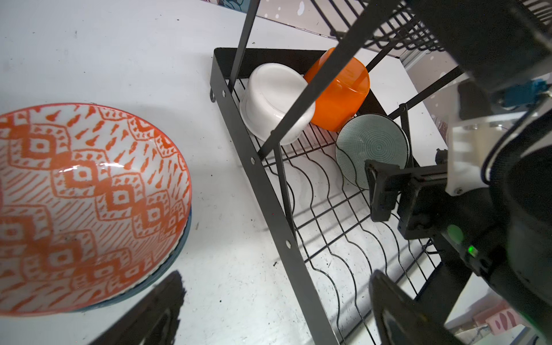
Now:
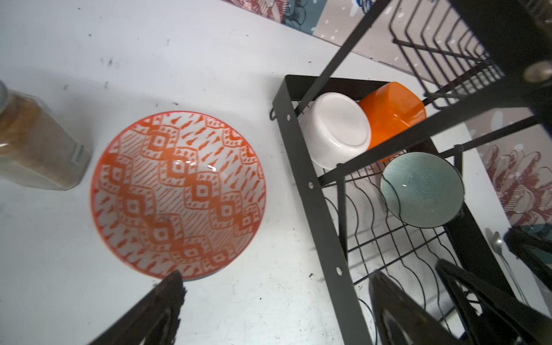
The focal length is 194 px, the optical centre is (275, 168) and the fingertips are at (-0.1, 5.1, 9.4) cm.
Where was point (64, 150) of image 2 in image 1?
out of view
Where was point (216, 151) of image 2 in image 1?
[129, 149]
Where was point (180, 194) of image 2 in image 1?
[91, 206]
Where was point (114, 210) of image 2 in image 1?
out of view
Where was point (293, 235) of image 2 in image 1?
[252, 226]
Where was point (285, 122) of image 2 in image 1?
[222, 100]
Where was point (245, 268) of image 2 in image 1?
[199, 272]
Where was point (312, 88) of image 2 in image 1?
[236, 58]
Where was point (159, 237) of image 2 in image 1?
[58, 262]
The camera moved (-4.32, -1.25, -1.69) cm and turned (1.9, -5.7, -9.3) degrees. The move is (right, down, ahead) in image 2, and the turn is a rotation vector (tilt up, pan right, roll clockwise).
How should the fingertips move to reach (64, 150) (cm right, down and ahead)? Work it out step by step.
Match in image 1: out of view, so can't triangulate
Depth by eye ≈ 18.0 cm
Right of the camera ≈ -19.5 cm
Down from the camera ≈ -1.5 cm
Offset = (right, down, depth) − fingertips = (-19.5, -1.5, 18.0) − (-0.1, 5.1, 9.4) = (-19.4, -6.6, 8.6) cm
Between the fingers? no
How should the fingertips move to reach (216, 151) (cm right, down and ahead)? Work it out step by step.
Match in image 1: (129, 149)
Lens distortion: small
Without the rotation = (129, 149) rotated by (-1.9, 5.7, 9.3) degrees = (162, 136)
Parallax in x = 162 − 216 = -54 px
Pixels from centre = 162 − 275 = -113 px
Depth = (focal length × move right − pixels from centre × move ahead) ÷ parallax = (194 × (-4.32) − (-113) × (-1.69)) ÷ (-54) = (-838.08 − 190.97) ÷ (-54) = -1029.05 ÷ (-54) = 19.1 cm
Right of the camera ≈ -5.8 cm
Down from the camera ≈ -1.5 cm
Offset = (right, down, depth) − fingertips = (-5.8, -1.5, 19.1) − (-0.1, 5.1, 9.4) = (-5.7, -6.6, 9.7) cm
Between the fingers? no
